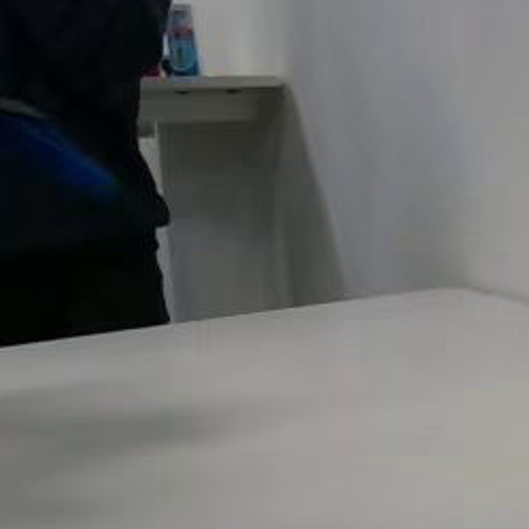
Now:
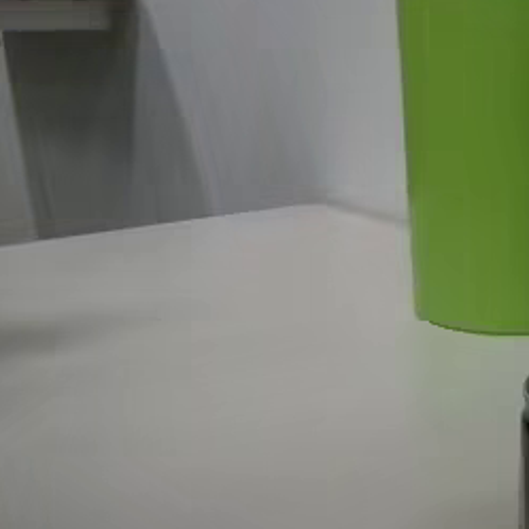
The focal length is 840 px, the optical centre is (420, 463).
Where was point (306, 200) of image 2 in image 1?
[446, 284]
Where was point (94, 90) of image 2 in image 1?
[240, 176]
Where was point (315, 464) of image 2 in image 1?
out of view
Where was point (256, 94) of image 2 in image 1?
[399, 180]
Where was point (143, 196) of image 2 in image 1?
[280, 277]
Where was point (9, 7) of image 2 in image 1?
[168, 101]
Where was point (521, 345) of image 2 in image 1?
out of view
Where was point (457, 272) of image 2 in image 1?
out of view
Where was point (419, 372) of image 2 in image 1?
out of view
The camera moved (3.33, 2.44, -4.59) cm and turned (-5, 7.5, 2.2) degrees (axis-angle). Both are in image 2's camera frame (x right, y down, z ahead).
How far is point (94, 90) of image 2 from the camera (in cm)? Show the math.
Same point in image 1: (240, 176)
Lens distortion: too large to triangulate
Estimated depth ≈ 173.7 cm
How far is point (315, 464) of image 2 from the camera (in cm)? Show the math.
Same point in image 1: out of view, so can't triangulate
Estimated depth ≈ 40.5 cm
